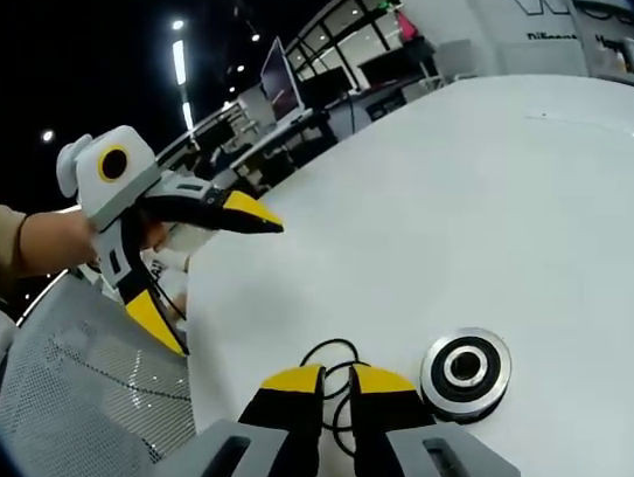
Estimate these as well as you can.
**Question:** camera to the spot at pixel (204, 84) distance pls
**Answer:** about 3.23 meters

**Question:** Tell me which of the spot at pixel (387, 205) and the spot at pixel (250, 115) is more distant from the lens.
**Answer:** the spot at pixel (250, 115)

**Question:** Which one is closer to the lens, the spot at pixel (175, 144) or the spot at pixel (342, 204), in this image?
**Answer:** the spot at pixel (342, 204)

**Question:** camera to the spot at pixel (370, 34) distance pls
**Answer:** about 2.52 meters

**Question:** Quick check: how far is the spot at pixel (496, 193) from the spot at pixel (370, 34)?
**Answer:** about 3.72 meters

**Question:** Depth reading at the spot at pixel (496, 193)?
**Answer:** about 0.17 meters

